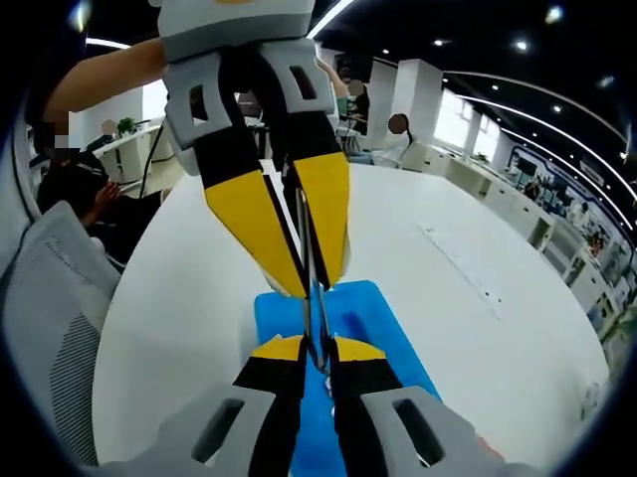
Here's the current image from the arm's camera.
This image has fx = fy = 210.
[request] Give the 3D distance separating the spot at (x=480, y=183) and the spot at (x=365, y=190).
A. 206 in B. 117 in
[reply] B
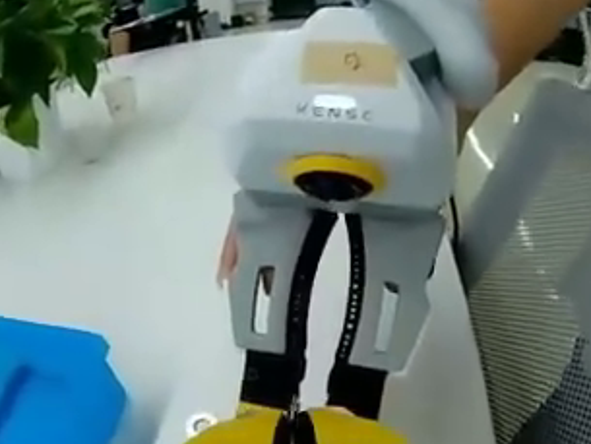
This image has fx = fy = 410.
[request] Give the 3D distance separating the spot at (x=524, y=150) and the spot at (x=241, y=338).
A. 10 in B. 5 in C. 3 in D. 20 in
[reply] A
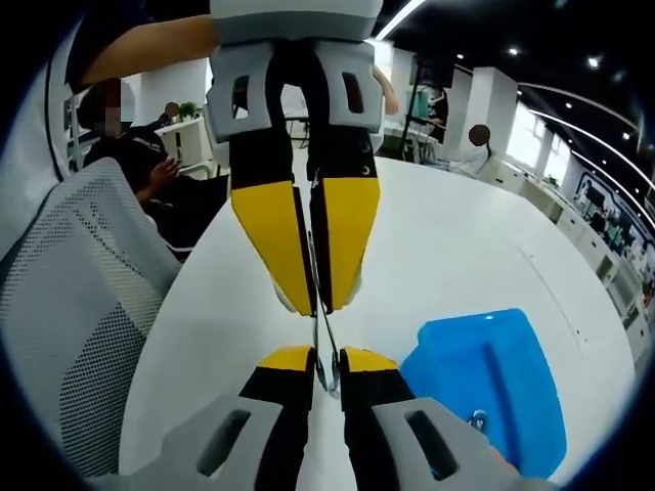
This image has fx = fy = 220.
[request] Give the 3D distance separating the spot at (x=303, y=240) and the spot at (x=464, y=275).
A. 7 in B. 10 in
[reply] B
